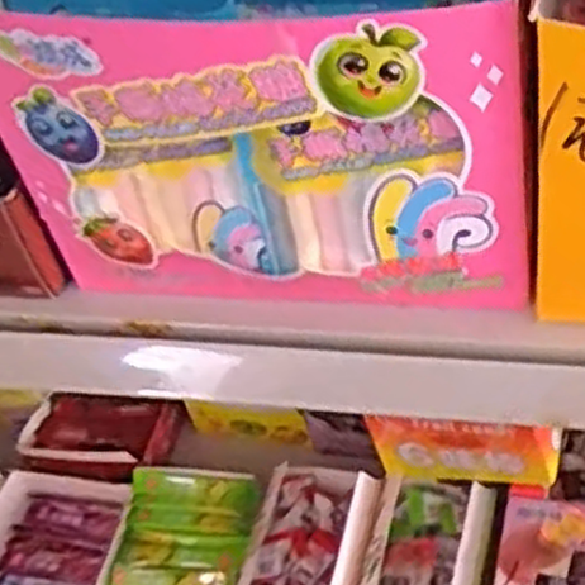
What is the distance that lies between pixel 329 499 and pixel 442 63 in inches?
16.84

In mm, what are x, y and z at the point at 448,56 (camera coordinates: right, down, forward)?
(57, -87, 360)

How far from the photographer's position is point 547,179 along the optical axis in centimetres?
38.6

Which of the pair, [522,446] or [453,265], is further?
[522,446]

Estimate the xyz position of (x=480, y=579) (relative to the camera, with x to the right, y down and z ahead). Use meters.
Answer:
(0.122, 0.186, 0.640)

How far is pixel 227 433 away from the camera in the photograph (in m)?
0.797

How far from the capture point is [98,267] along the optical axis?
50.3 centimetres

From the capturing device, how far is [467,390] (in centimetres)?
47.0

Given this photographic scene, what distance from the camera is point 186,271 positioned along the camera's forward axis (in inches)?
19.11

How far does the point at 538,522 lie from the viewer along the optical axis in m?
0.643

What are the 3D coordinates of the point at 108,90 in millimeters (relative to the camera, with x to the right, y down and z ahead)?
(-71, -80, 403)

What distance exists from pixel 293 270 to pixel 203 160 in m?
0.070

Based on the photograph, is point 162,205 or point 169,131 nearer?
point 169,131

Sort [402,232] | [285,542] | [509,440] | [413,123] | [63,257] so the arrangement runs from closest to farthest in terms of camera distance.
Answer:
[413,123] < [402,232] < [63,257] < [509,440] < [285,542]

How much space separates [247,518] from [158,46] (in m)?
0.423

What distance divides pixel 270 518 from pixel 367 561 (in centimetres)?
8.8

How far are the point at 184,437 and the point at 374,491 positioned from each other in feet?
0.595

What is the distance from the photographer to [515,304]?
450 mm

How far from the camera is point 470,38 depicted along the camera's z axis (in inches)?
13.89

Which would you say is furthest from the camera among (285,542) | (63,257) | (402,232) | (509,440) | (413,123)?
(285,542)

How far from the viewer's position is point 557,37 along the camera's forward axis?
340 mm

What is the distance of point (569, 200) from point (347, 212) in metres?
0.096
